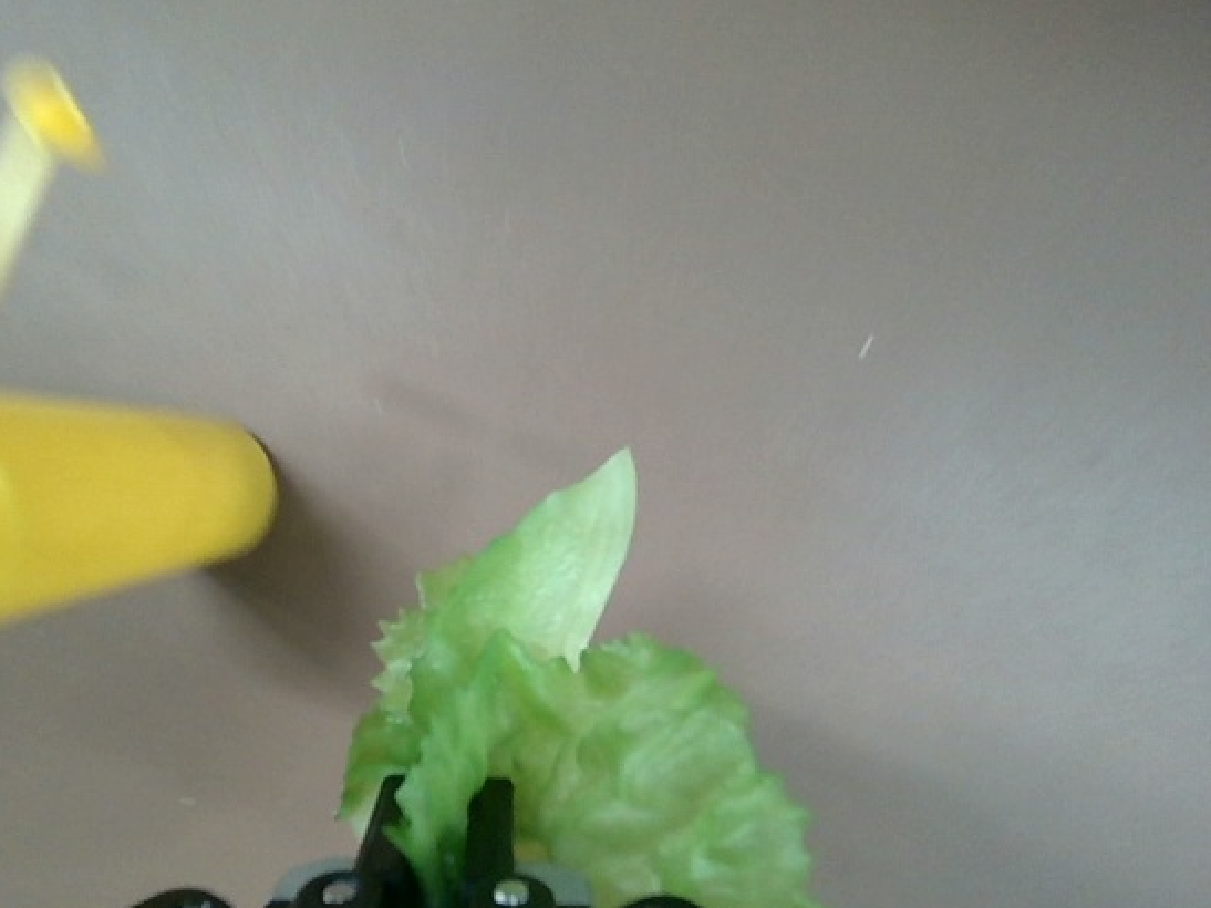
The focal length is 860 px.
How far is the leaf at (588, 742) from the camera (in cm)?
16.6
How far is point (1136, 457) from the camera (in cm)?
26.0
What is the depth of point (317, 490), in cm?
28.3
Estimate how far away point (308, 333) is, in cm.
28.0
